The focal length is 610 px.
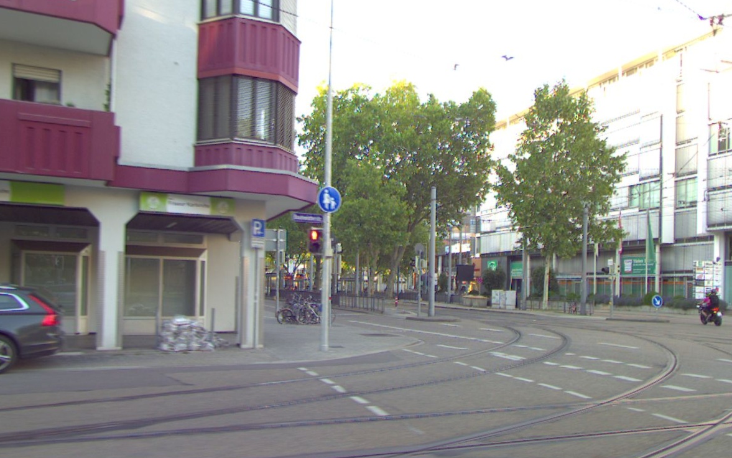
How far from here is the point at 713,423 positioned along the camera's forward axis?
7.44 metres

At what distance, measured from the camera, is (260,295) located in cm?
1438

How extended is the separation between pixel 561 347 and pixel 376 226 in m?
23.0

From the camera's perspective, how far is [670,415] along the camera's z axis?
25.2 feet

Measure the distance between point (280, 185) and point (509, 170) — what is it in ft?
101

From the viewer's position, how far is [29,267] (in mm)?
15373

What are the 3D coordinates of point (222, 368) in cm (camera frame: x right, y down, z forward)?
(-248, 230, 1026)

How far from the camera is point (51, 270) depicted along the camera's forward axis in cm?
1568

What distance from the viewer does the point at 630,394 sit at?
30.4 feet

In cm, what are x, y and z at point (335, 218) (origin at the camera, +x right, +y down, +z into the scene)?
(-201, -62, 3936)

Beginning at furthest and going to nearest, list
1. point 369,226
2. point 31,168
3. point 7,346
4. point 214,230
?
point 369,226, point 214,230, point 31,168, point 7,346

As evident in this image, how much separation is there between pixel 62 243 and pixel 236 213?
531 centimetres

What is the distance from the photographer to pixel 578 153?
41904 mm

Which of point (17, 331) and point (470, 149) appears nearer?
point (17, 331)

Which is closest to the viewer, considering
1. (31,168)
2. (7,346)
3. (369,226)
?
(7,346)

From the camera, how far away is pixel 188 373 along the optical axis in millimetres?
9462

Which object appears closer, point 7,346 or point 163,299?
point 7,346

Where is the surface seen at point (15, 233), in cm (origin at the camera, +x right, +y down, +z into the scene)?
(-919, 10, 1545)

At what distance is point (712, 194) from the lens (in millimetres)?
58798

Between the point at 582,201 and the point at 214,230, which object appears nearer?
the point at 214,230

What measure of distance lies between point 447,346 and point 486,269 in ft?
217

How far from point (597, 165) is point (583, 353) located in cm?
3193

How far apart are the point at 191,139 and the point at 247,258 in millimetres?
2927
